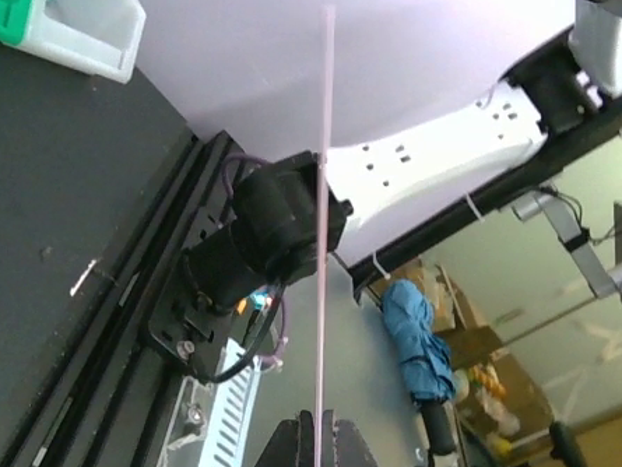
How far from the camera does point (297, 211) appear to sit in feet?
1.34

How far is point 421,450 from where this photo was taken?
69.9cm

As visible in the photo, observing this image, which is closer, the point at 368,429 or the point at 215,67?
the point at 368,429

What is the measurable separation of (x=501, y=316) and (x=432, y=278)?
22.78 inches

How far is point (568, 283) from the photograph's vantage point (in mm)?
3425

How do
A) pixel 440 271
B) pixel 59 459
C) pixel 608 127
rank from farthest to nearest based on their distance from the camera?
pixel 440 271
pixel 608 127
pixel 59 459

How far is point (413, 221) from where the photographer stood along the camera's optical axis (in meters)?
0.81

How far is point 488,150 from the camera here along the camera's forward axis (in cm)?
45.0

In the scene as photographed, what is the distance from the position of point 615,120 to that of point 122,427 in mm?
457

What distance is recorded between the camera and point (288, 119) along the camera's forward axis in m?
0.73

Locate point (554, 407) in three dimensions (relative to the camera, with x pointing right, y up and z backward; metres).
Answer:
(1.702, -1.218, -3.756)

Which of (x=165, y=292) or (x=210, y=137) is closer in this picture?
(x=165, y=292)

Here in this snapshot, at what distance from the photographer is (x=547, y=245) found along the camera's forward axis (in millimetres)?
3359

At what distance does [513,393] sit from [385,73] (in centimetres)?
342.7

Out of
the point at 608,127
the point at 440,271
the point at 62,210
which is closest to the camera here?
the point at 62,210

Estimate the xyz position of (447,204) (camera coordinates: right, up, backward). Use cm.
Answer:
(19.8, 4.1, -79.5)

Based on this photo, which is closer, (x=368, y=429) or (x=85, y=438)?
(x=85, y=438)

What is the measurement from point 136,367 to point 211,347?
7.7 cm

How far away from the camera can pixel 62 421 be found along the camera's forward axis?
1.039ft

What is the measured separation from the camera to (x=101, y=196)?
451mm

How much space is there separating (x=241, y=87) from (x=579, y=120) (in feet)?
1.35

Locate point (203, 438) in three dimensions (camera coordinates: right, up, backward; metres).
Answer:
(-0.077, -0.147, -0.386)
